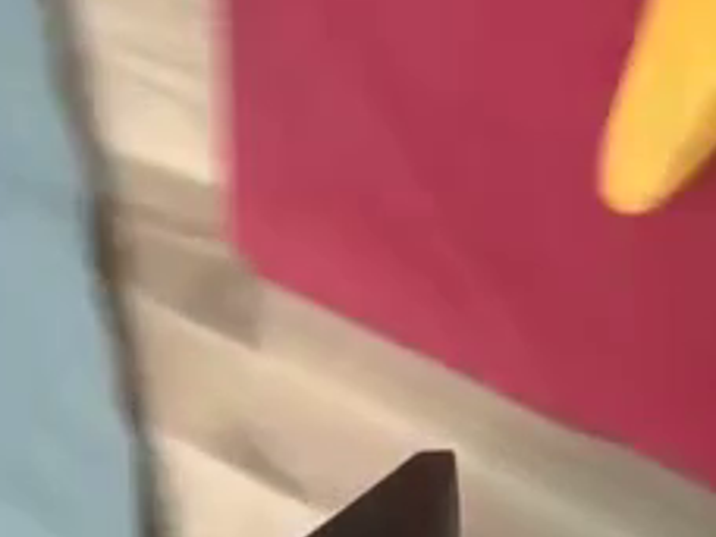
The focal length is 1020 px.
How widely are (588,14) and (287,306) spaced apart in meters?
0.095

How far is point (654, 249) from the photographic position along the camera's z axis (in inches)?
5.63

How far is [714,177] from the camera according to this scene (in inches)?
5.20

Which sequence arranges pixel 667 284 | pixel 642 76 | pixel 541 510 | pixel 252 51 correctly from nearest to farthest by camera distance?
pixel 642 76 → pixel 667 284 → pixel 252 51 → pixel 541 510

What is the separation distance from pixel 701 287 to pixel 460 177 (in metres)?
0.040

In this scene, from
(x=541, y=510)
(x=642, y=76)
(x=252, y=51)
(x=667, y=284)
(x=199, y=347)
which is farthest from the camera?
(x=199, y=347)

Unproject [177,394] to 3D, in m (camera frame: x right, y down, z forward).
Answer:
(-0.040, 0.029, 0.245)

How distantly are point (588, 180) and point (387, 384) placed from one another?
7.3cm

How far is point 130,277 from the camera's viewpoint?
0.230 metres

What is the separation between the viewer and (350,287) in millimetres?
185

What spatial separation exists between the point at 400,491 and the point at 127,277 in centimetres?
14.8

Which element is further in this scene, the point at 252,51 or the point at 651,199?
the point at 252,51

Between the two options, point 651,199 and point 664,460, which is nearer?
point 651,199

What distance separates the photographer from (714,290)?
0.141m

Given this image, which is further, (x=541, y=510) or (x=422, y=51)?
(x=541, y=510)

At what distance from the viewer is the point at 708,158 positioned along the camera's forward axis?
0.429 ft

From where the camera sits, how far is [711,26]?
114mm

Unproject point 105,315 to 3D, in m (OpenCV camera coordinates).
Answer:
(-0.055, 0.011, 0.241)

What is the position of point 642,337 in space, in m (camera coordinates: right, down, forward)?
(0.044, 0.011, 0.152)

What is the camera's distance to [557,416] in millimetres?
173

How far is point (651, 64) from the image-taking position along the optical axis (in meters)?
0.123

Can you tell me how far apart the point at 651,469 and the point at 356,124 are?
7.8 centimetres

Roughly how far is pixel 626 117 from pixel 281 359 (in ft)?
0.351
